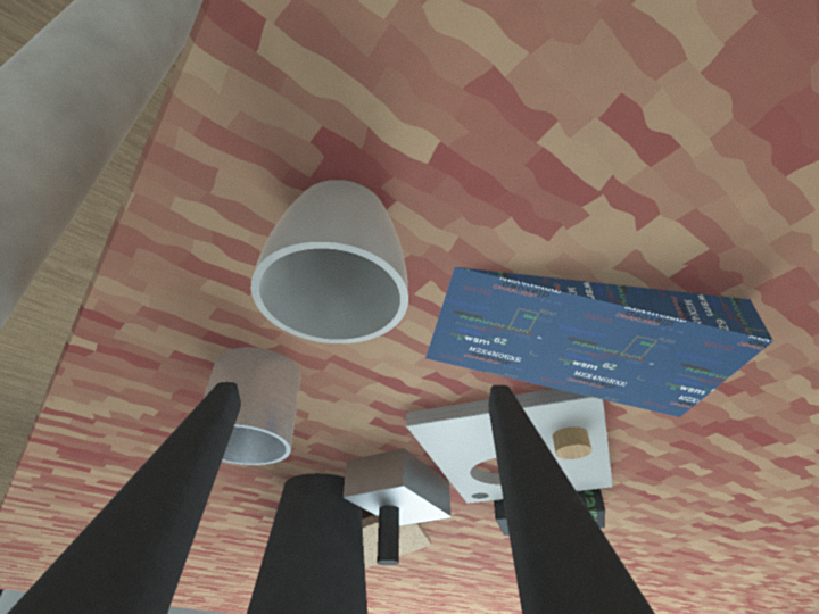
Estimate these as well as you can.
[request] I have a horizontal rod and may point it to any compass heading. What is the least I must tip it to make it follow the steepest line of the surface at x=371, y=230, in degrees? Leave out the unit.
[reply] 83
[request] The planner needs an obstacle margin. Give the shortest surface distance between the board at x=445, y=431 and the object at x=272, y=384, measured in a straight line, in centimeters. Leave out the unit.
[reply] 7
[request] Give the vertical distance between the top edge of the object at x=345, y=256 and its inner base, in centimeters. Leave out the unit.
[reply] 4
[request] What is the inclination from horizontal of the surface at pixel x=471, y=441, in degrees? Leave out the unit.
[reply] 0
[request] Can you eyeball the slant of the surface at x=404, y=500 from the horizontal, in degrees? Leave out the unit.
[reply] 0
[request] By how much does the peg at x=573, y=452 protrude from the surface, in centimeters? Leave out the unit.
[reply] 1
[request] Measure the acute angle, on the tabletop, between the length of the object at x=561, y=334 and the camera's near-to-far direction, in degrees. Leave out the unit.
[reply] 81
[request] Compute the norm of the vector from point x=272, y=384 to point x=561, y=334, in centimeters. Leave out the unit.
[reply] 14
